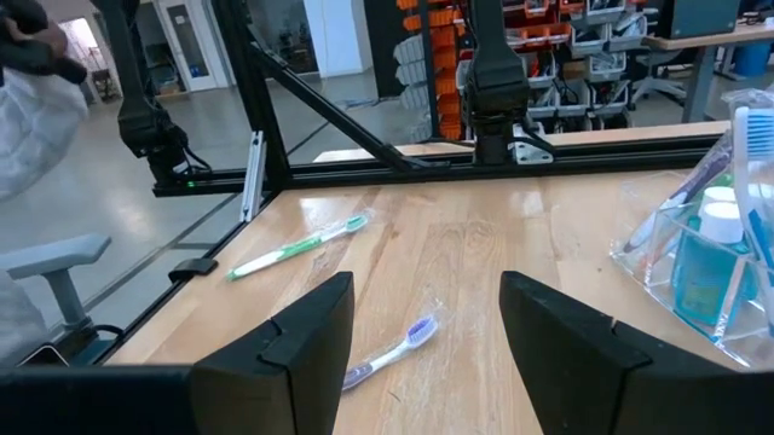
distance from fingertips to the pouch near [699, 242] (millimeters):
271
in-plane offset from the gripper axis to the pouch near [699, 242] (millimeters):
213 right, then 58 down
